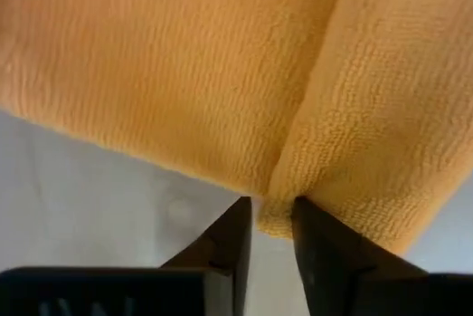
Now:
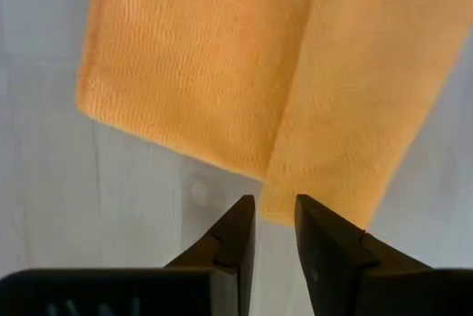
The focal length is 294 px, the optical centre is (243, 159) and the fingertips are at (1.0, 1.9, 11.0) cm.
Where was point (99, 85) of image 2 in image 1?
[20, 68]
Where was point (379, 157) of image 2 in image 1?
[431, 180]
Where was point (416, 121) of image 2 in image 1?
out of view
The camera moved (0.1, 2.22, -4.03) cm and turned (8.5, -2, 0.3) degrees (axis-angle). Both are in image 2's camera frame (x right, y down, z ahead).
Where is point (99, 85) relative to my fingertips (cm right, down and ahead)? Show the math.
Same point in image 1: (20, 68)
Lens distortion: small
Without the rotation = (20, 68) rotated by (-8.5, 2, -0.3) degrees = (42, 117)
Shift in x = 42 - 99 = -57 px
Pixels from centre = 42 - 243 = -201 px
Depth = (focal length · move right - pixels from centre · move ahead) / shift = (294 · 0.1 - (-201) · (-4.03)) / (-57) = (29.4 - 810.03) / (-57) = -780.63 / (-57) = 13.7 cm
Right of the camera = (x - centre x) · depth / focal length = (99 - 243) · 13.7 / 294 = -6.7 cm
Down from the camera = (y - centre y) · depth / focal length = (85 - 159) · 13.7 / 294 = -3.4 cm
From the fingertips = (right, down, depth) - fingertips = (-6.7, -3.4, 13.7) - (1.0, 1.9, 11.0) = (-7.7, -5.3, 2.7) cm
Would the fingertips close on that exact spot? no
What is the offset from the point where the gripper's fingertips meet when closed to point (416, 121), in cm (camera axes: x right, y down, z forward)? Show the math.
Same point in image 1: out of view, so can't triangulate
Depth by eye ≈ 13.5 cm
Right of the camera ≈ 8.1 cm
Down from the camera ≈ -1.8 cm
From the fingertips = (right, down, depth) - fingertips = (8.1, -1.8, 13.5) - (1.0, 1.9, 11.0) = (7.1, -3.7, 2.5) cm
Would the fingertips close on that exact spot? no
